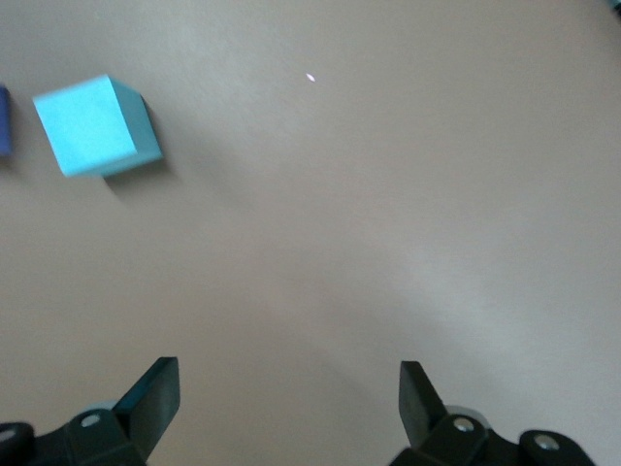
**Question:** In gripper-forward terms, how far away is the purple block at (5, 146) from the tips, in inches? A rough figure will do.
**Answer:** 7 inches or so.

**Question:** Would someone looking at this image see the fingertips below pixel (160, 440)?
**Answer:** No.

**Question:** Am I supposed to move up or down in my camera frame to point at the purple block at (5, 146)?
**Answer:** Direction: up.

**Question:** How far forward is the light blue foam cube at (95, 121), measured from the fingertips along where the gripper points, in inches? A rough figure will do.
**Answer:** The light blue foam cube at (95, 121) is 5 inches ahead.

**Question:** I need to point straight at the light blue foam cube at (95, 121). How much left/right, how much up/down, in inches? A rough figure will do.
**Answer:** I'd say 6 inches to the left and 6 inches up.

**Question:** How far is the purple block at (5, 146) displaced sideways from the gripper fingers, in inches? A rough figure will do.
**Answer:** Around 11 inches to the left.

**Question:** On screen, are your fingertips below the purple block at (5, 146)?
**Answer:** Yes.

